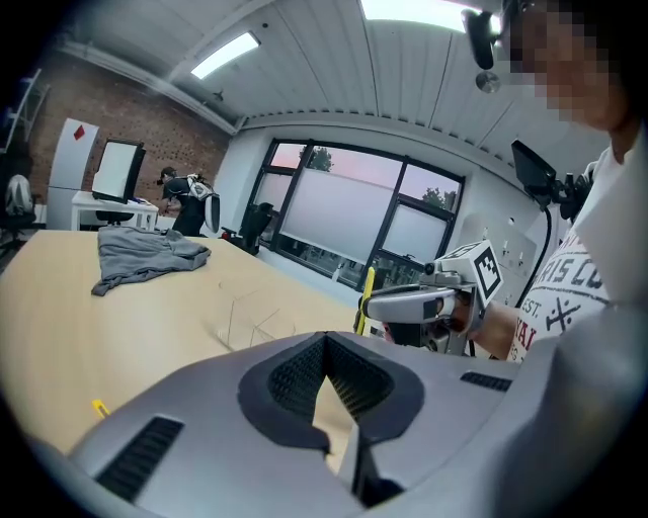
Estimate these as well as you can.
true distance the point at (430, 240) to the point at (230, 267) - 2.45m
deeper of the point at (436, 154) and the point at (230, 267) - The point at (436, 154)
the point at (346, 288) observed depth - 2.32m
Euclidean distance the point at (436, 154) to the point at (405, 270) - 1.80m
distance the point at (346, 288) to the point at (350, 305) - 0.26m
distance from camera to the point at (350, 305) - 2.25m
